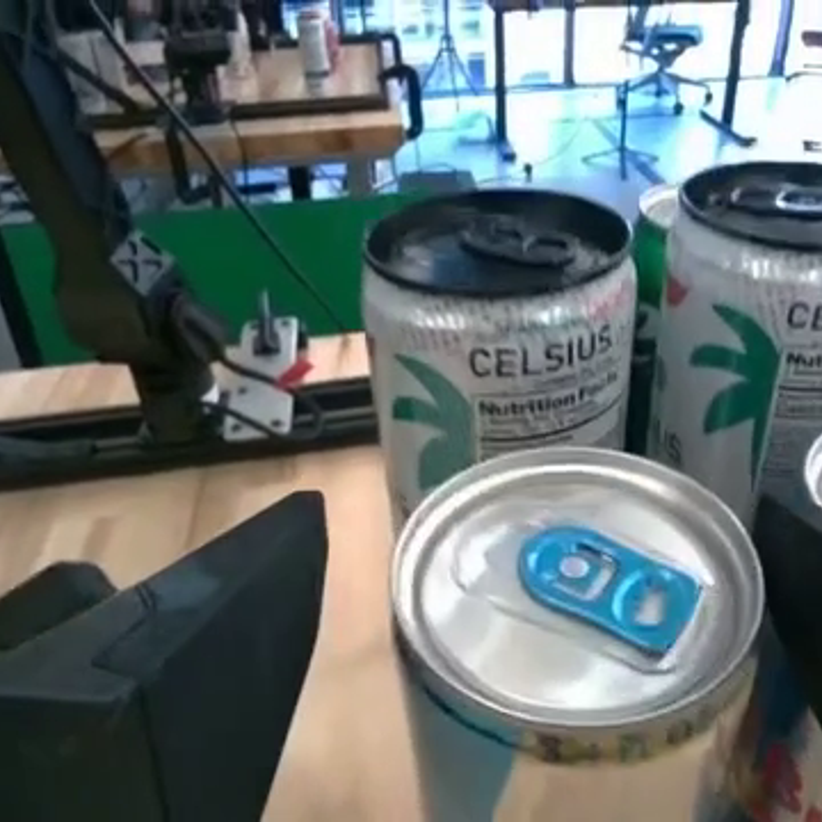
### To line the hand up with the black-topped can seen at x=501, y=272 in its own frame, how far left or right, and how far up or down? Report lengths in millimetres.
left: 8 mm / up: 31 mm

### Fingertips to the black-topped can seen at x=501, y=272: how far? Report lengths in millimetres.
57 mm

